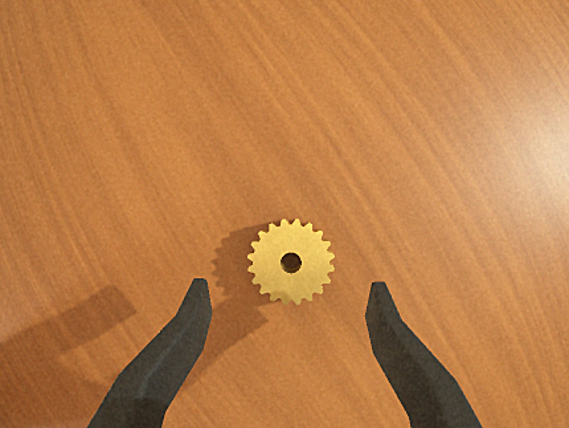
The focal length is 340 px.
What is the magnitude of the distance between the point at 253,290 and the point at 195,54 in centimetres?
14.6

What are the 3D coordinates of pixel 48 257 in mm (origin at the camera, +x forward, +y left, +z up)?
(195, 162, -30)

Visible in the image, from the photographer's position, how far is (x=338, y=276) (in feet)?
0.610

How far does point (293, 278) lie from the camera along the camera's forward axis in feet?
0.557

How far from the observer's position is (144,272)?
0.627 ft

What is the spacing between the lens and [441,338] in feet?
0.600

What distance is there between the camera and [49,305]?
19.5 centimetres

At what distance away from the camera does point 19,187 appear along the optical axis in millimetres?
196

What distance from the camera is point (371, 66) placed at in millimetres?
186

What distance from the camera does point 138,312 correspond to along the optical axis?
0.191 m

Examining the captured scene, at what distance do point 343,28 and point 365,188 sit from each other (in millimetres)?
100

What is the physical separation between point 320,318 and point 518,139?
0.168 m

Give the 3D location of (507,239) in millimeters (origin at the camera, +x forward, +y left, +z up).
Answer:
(181, -139, -16)

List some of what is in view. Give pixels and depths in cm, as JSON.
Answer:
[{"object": "gear", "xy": [291, 280], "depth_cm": 17.0}]

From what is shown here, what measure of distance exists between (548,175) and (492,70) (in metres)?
0.079
